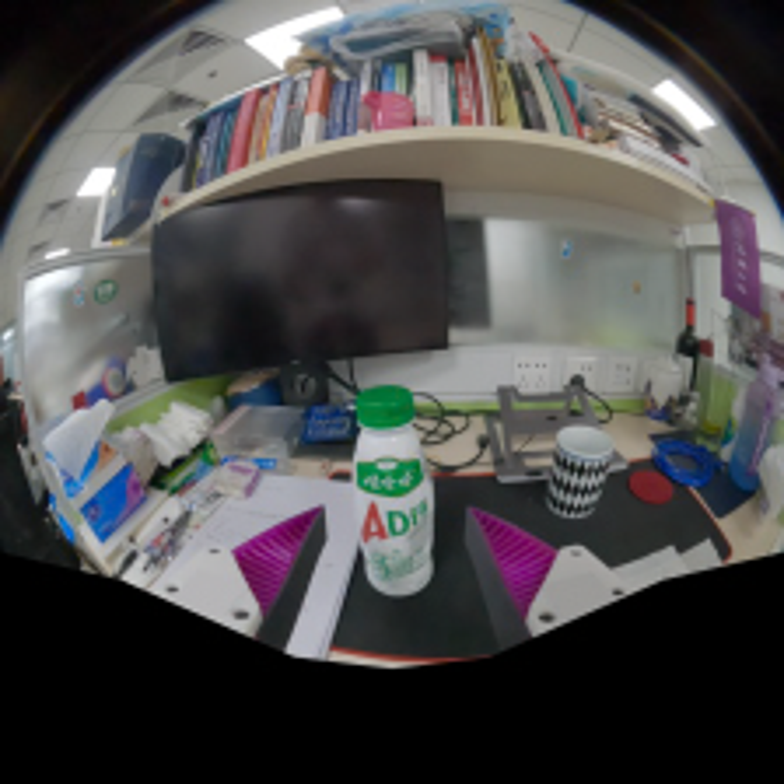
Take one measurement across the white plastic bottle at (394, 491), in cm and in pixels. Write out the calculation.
Physical span ≈ 5.6 cm
Opposite edges: (355, 491), (432, 491)
Apparent span = 432 − 355 = 77 px
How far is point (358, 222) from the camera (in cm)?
45.9
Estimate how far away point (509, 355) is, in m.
0.585
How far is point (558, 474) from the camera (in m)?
0.317
